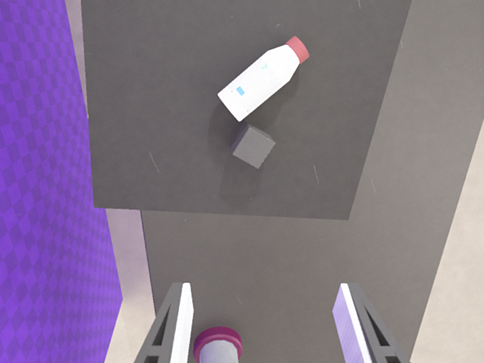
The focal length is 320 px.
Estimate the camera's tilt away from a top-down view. 24°.
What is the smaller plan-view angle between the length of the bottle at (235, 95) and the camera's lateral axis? 39°.
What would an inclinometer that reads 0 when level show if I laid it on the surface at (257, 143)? 0°.
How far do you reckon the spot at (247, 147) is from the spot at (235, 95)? 66 millimeters.
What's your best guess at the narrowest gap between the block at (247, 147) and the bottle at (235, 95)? 10 millimeters.
